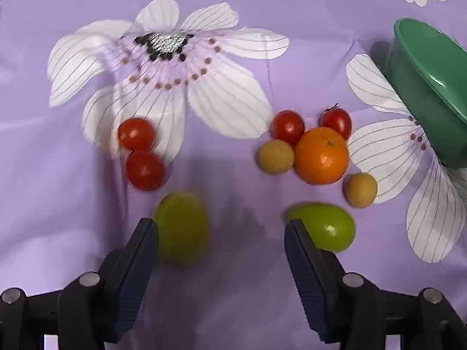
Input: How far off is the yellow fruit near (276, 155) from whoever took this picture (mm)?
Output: 196
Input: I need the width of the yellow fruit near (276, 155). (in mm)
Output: 27
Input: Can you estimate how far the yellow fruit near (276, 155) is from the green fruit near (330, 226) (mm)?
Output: 63
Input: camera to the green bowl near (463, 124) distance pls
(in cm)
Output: 18.6
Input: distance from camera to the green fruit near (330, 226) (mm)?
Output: 162
